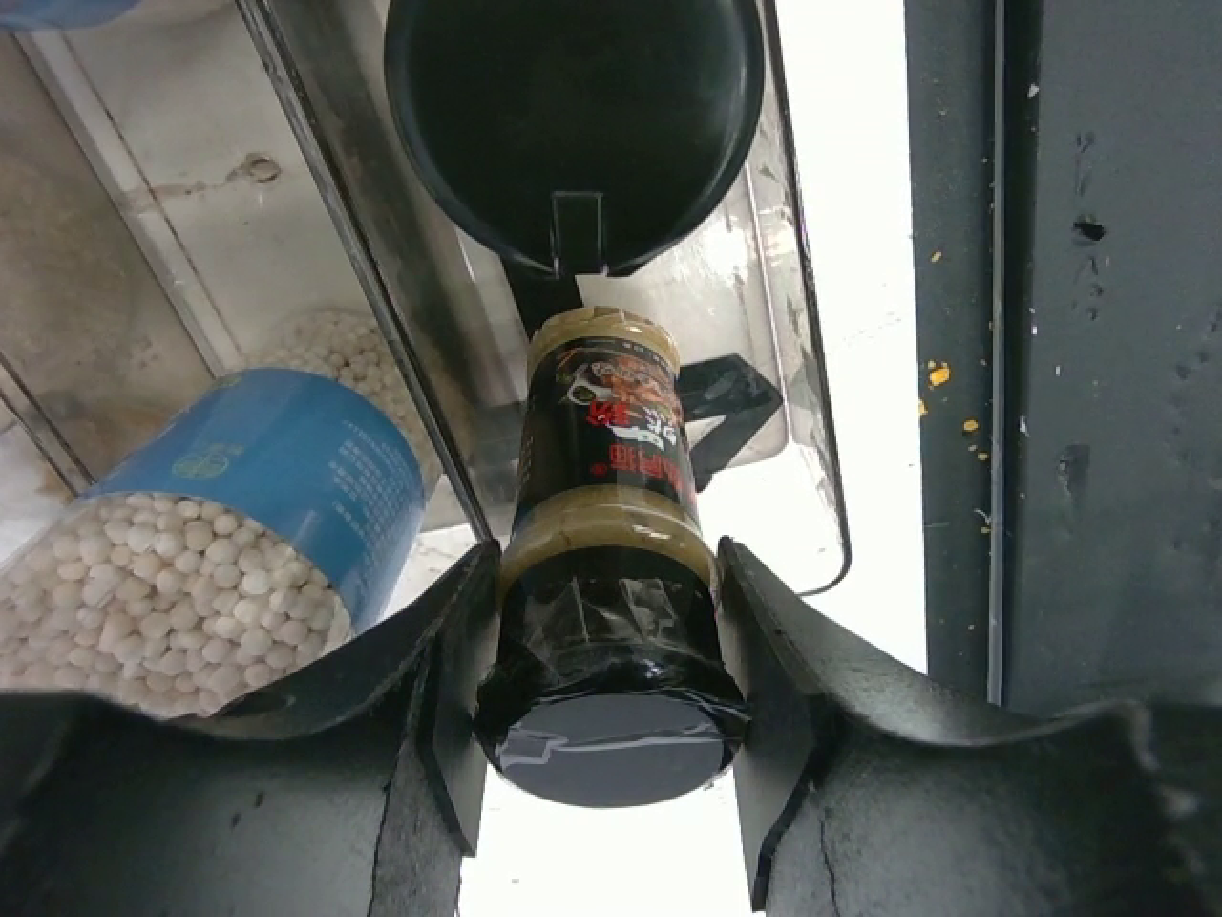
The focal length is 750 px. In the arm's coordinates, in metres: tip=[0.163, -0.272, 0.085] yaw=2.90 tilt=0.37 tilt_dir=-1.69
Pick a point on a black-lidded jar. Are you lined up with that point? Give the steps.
Black-lidded jar: pixel (608, 698)
Where the gripper would land: (613, 554)
Error right in the image ≈ 0.003 m
Error up in the image ≈ 0.010 m (measured in the arm's xy plane; from this camera angle, the point appears below the landing spot)
Image right, in the arm's axes = (cos(yaw), sin(yaw)) = (cos(2.90), sin(2.90)) = (-0.971, 0.239)
Image up, in the arm's axes = (-sin(yaw), cos(yaw)) = (-0.239, -0.971)
Move = error right × image right + error up × image up = 0.003 × (-0.971, 0.239) + 0.010 × (-0.239, -0.971) = (-0.005, -0.009) m
New position = tip + move = (0.163, -0.272) + (-0.005, -0.009) = (0.158, -0.281) m
Distance to move = √((-0.005)² + (-0.009)²) = 0.010 m
Lined up (within 0.02 m)? 0.010 < 0.02, so yes
